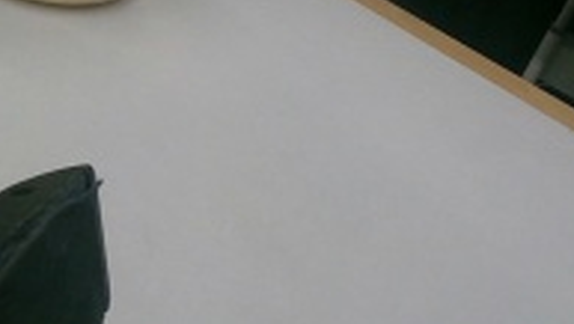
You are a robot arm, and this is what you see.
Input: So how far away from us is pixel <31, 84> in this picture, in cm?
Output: 29.1 cm
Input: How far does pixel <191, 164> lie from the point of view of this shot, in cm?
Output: 27.9 cm
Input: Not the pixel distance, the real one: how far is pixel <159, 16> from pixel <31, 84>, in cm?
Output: 11.0 cm
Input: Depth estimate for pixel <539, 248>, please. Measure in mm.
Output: 307 mm
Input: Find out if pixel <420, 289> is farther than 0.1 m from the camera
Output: Yes
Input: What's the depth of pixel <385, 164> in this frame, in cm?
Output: 32.5 cm
